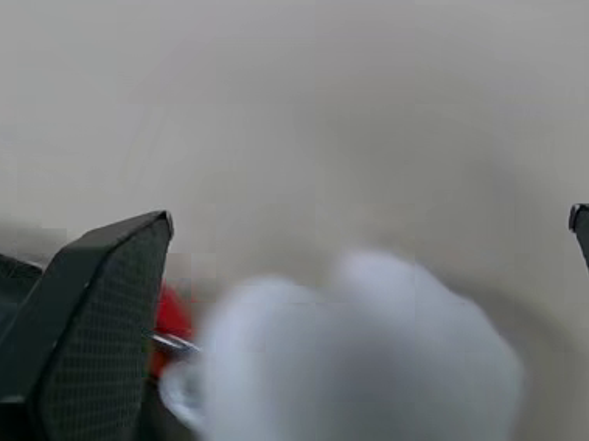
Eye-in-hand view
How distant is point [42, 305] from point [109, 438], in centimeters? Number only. 1.9
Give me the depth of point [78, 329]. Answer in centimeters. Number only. 6.8
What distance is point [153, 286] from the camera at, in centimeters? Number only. 9.7
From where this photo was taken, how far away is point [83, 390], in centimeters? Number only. 6.9
